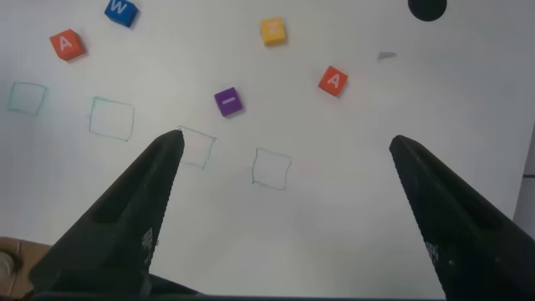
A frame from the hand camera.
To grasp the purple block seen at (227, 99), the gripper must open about 29 mm.
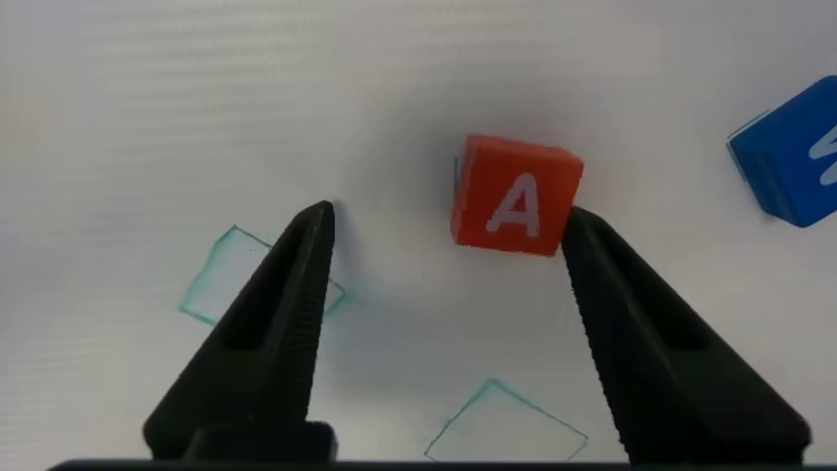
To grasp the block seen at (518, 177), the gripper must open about 32 mm.
